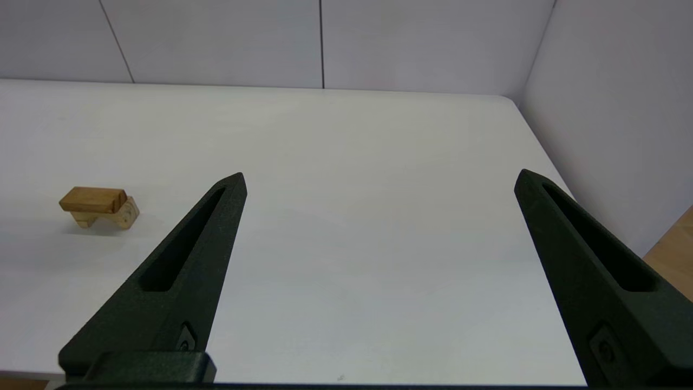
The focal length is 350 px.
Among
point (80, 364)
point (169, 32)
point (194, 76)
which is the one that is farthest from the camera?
point (194, 76)

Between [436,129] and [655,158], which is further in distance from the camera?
[436,129]

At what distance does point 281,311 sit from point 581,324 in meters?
0.278

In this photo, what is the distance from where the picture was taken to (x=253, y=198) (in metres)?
0.444

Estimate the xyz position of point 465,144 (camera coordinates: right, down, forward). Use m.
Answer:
(0.183, -0.080, 0.541)

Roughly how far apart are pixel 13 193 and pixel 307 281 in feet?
1.351

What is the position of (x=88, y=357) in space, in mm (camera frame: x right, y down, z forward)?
(-46, 29, 62)

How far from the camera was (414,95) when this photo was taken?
2.200 ft

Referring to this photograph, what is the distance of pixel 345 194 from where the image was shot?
45.0 cm

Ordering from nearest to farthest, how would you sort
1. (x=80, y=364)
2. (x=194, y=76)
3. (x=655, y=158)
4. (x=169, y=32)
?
(x=80, y=364) → (x=655, y=158) → (x=169, y=32) → (x=194, y=76)

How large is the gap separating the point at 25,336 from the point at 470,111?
0.654 metres

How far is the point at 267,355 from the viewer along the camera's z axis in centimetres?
29.4

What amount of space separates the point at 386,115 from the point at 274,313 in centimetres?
40.5

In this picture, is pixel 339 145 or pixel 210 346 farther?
pixel 339 145

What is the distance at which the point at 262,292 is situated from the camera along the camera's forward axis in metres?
0.340

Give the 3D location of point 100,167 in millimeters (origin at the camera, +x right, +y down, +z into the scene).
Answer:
(-350, -41, 491)

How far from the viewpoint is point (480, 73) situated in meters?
0.641

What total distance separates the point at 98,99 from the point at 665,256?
933 millimetres

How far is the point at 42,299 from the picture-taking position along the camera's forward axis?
1.090ft

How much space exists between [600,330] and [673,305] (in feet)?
0.047

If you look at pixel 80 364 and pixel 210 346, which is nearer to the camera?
pixel 80 364

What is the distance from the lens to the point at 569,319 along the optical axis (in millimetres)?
90

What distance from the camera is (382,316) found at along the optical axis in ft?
1.057
